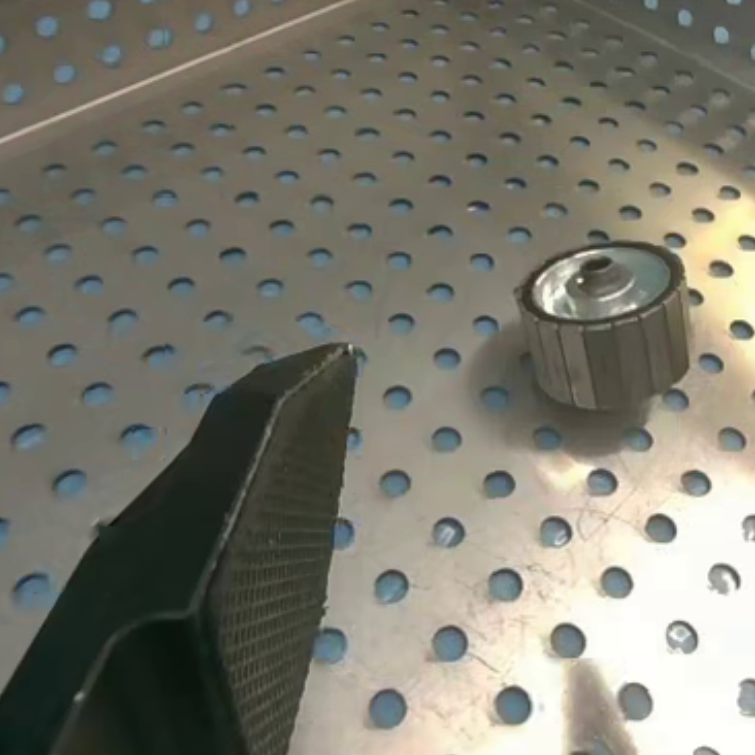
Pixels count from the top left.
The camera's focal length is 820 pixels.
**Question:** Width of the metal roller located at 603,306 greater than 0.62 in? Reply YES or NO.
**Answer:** YES

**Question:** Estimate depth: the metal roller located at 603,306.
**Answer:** 6.7 in

